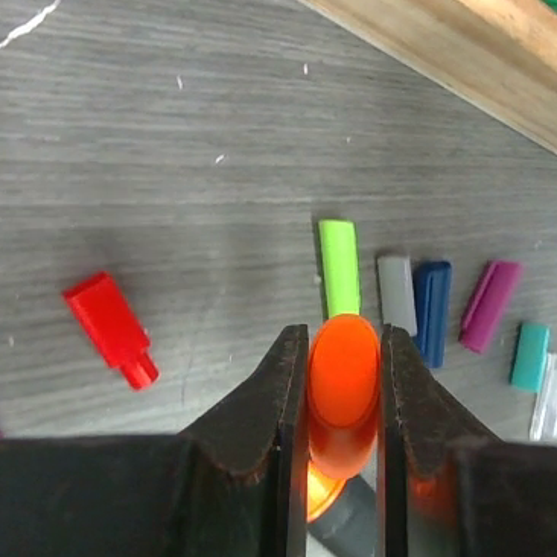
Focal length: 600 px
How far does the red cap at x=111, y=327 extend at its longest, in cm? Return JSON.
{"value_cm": 3.6}

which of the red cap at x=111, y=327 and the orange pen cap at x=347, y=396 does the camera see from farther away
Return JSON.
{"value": "red cap"}

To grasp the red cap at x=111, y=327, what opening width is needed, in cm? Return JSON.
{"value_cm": 1.3}

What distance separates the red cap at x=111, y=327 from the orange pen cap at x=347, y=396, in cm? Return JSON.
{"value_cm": 7.8}

